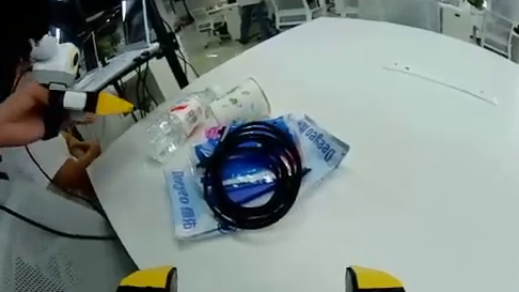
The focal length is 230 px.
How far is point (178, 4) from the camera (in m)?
4.094
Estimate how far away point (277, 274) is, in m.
0.188
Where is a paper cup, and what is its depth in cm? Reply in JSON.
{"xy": [246, 103], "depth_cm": 32.1}
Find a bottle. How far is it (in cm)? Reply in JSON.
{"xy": [170, 132], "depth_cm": 34.8}
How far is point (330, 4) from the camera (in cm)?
396.7
